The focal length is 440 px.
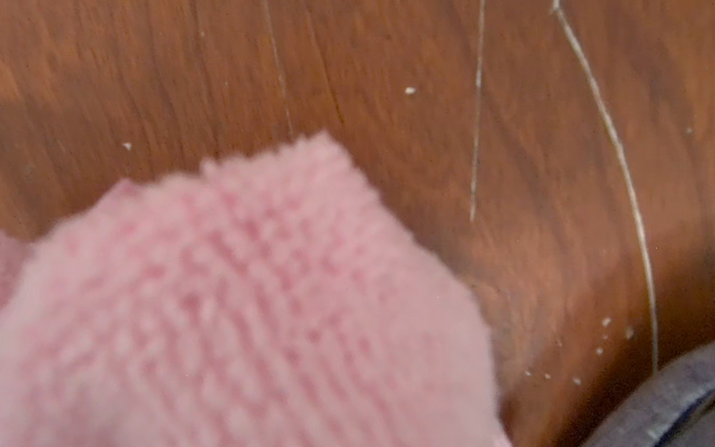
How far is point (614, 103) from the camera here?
0.344 feet

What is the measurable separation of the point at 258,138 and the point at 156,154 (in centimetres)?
2.6

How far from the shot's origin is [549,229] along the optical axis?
0.112m

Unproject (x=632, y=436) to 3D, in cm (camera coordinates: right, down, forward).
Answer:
(5.8, 4.3, 10.7)

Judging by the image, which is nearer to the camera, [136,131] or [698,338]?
[136,131]

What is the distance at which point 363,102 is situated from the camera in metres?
0.101

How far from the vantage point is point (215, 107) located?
0.100 m

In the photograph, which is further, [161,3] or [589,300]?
[589,300]

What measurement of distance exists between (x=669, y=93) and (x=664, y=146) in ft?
0.034

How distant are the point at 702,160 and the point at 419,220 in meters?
0.060

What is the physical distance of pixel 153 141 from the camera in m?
0.101

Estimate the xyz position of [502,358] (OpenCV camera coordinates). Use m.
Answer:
(0.036, 0.033, 0.121)

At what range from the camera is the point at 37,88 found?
96 millimetres

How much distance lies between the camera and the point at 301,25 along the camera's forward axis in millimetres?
96

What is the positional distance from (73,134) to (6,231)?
0.034 metres

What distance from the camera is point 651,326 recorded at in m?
0.120

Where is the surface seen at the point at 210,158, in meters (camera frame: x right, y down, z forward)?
(-0.036, -0.015, 0.103)

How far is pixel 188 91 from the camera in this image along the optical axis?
0.323ft

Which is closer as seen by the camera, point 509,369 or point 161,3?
point 161,3

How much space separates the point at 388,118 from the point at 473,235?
0.034m

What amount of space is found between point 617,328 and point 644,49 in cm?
6.0
